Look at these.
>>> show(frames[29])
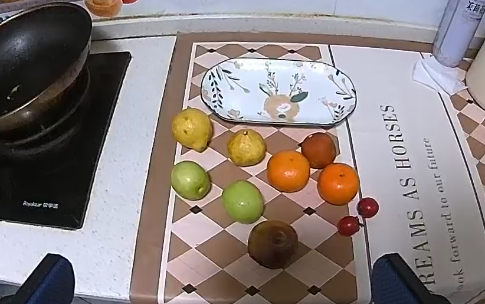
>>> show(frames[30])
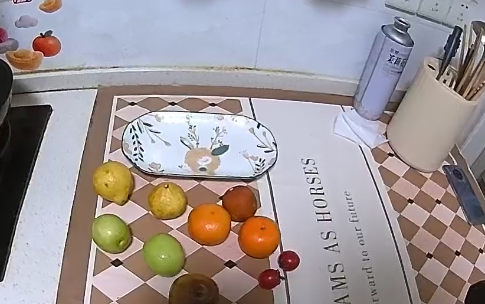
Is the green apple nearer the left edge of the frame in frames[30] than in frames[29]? yes
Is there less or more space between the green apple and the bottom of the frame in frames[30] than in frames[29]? less
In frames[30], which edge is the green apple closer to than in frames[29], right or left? left
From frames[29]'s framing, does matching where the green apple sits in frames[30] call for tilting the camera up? yes
